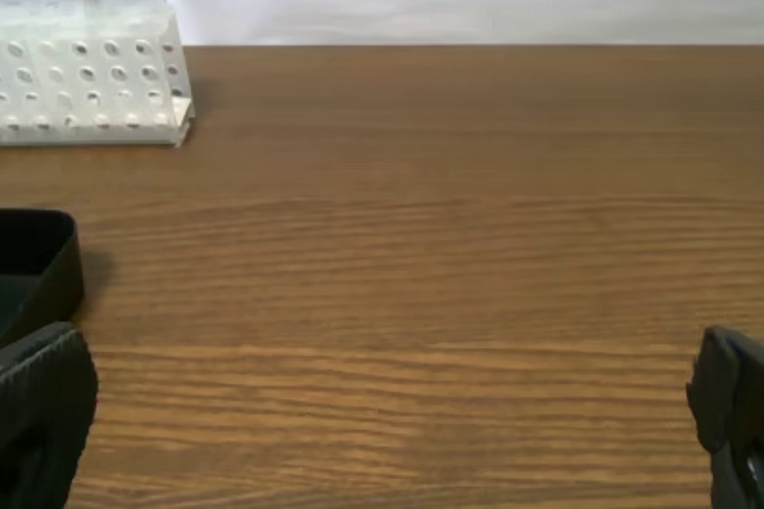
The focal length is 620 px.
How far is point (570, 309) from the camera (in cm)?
33.3
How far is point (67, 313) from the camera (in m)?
0.317
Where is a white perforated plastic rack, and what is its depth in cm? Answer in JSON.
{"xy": [38, 74], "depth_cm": 43.4}
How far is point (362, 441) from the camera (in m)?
0.269
